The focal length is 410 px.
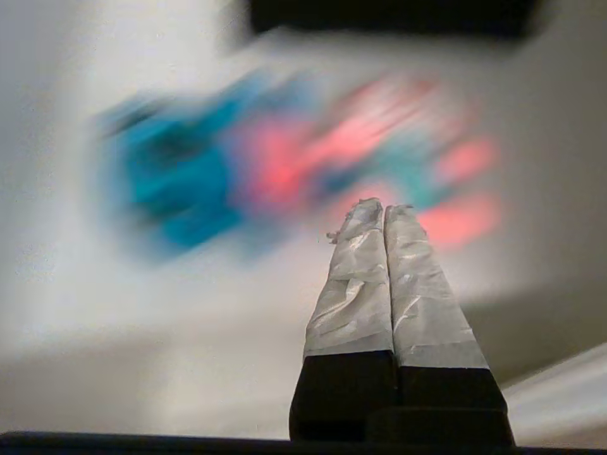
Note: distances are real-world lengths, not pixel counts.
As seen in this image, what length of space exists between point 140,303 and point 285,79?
0.26 m

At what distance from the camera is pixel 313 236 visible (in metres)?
0.35

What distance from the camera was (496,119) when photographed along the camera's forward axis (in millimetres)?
423

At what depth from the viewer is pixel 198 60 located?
1.398 ft

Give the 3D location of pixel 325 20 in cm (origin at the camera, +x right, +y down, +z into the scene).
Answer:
(2.5, -22.7, 44.7)

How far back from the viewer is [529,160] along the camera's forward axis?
0.40 m

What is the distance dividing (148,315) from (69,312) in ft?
0.17

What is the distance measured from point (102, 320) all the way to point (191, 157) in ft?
0.52

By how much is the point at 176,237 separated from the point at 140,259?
0.107 ft

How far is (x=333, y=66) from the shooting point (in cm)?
43.9

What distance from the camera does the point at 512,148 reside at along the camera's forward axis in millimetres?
407

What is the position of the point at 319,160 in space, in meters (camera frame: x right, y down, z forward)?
(0.016, -0.064, 0.391)

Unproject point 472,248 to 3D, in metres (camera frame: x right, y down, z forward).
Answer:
(0.151, 0.019, 0.353)

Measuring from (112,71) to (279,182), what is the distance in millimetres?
189

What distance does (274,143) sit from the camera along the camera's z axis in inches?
15.64

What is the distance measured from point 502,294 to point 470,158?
0.464 ft

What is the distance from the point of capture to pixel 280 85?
1.397ft

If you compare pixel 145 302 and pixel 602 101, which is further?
pixel 602 101

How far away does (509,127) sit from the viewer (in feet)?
1.38

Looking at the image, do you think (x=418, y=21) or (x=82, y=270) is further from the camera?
(x=418, y=21)
